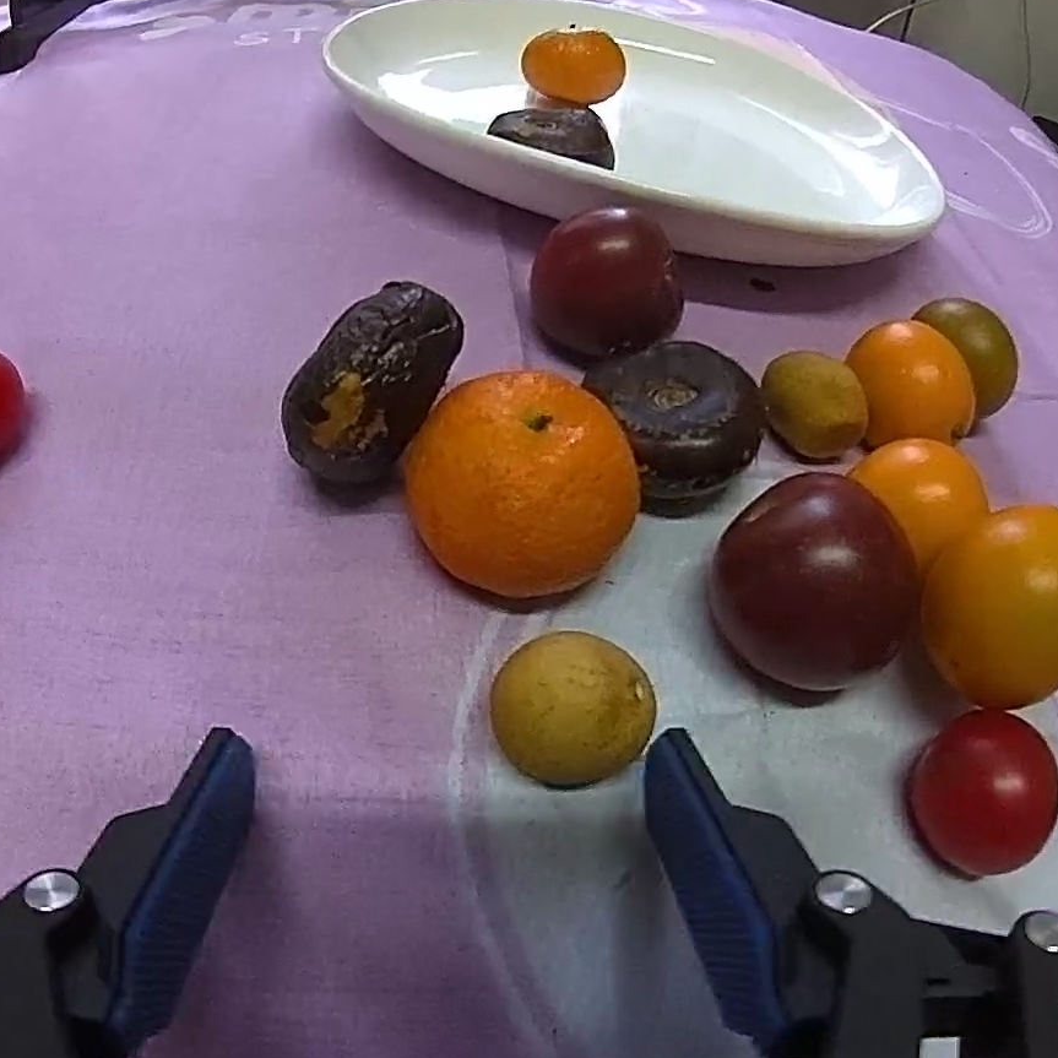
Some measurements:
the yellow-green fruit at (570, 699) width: 2.6 cm
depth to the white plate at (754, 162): 26.9 cm
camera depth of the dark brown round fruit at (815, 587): 11.8 cm
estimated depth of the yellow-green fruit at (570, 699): 11.4 cm
